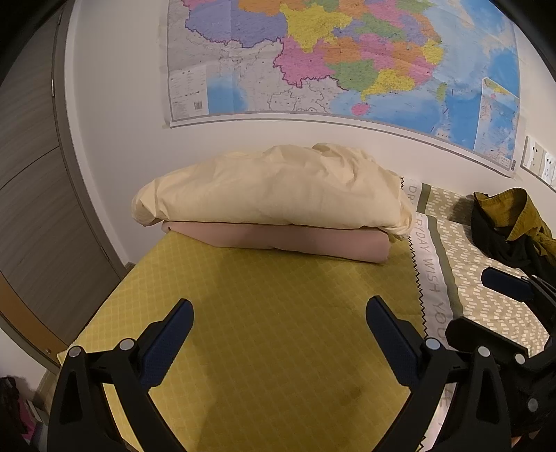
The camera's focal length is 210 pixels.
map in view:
1
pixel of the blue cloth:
not visible
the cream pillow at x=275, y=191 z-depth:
0.26 metres
